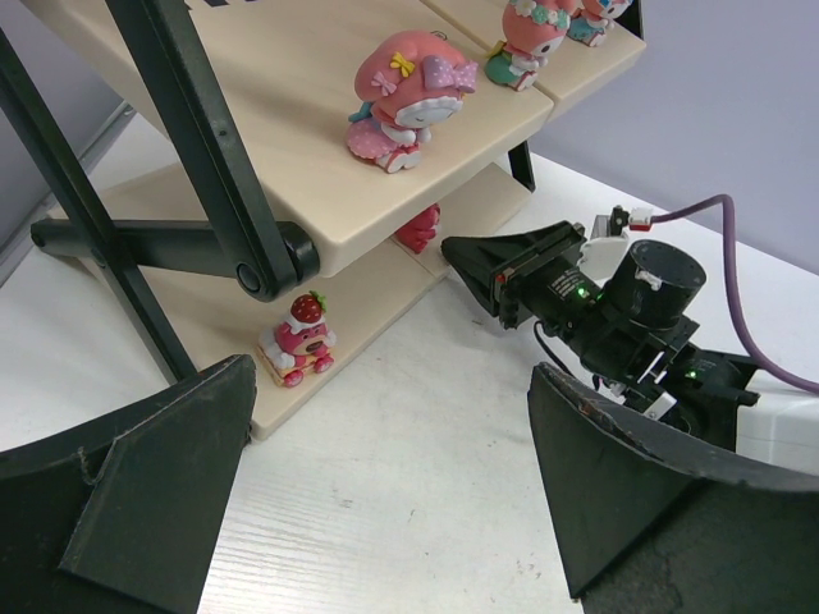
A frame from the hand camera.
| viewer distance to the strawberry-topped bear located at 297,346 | 35.0cm |
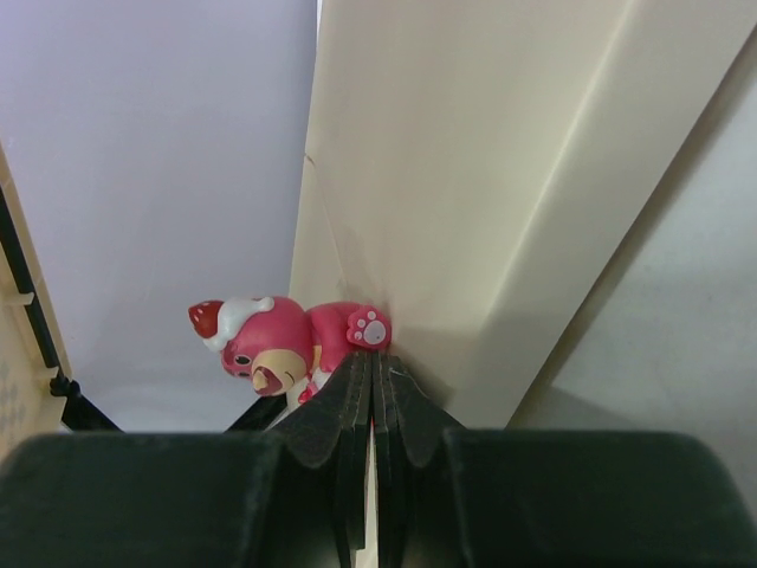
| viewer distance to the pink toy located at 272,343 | 15.2cm |
